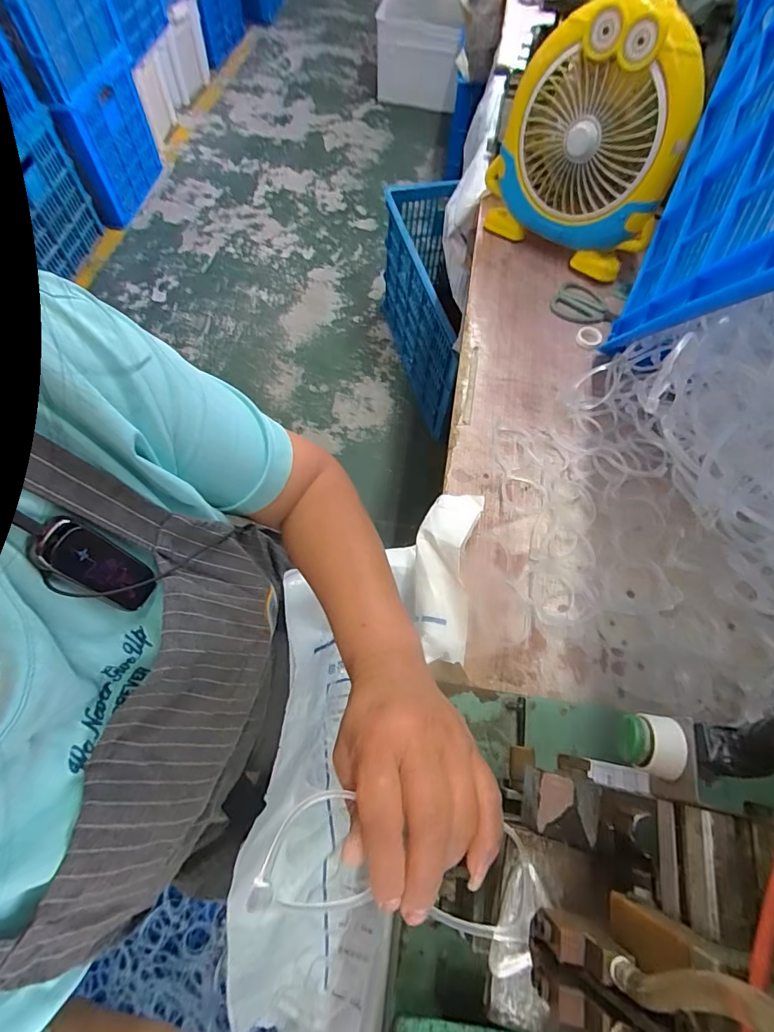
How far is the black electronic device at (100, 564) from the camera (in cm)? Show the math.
Edges: (35, 538), (149, 597)
Physical span ≈ 6.5 cm
Apparent span = √((149 − 35)² + (597 − 538)²) = 128 px
Focal length ≈ 450 px
Distance from the camera = focal length × physical span / apparent span = 450 × 6.5 / 128 = 22.9 cm
